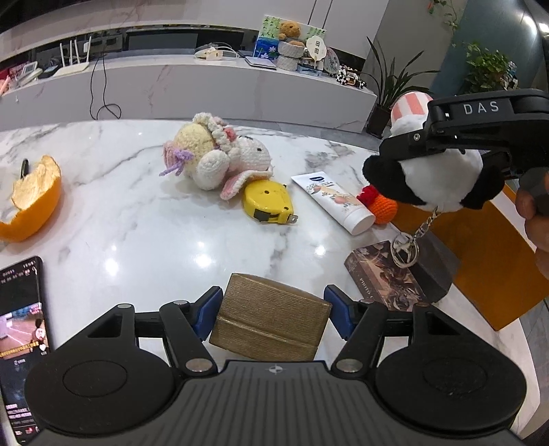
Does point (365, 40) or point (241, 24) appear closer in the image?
point (241, 24)

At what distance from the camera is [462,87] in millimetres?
1634

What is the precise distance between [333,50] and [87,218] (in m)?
1.636

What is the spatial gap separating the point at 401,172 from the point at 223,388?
162mm

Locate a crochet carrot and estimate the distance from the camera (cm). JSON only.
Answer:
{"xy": [383, 204], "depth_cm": 28.8}

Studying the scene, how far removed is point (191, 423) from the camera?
39 millimetres

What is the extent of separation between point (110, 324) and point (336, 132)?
159.9 centimetres

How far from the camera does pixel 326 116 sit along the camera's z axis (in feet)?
4.650

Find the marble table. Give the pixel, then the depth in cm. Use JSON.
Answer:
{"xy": [137, 223], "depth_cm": 22.6}

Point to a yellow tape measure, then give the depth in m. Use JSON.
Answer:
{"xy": [268, 202], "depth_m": 0.261}

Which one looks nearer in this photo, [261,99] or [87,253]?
[87,253]

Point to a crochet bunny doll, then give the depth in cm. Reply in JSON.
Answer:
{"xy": [220, 158], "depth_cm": 23.1}

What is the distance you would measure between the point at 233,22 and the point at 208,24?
138 mm

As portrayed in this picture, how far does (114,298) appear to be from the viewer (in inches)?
6.77

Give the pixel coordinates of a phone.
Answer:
[21, 343]

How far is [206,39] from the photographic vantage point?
3.719 ft

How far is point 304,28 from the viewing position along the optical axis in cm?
113.6

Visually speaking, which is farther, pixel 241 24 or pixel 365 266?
pixel 241 24

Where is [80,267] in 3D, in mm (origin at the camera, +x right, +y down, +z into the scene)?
(-173, 33, 178)

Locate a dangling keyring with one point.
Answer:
(407, 249)

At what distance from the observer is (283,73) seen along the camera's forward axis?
1.147 meters

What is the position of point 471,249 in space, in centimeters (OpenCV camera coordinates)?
(24.0, 2.4, 24.5)

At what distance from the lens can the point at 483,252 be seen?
0.768ft
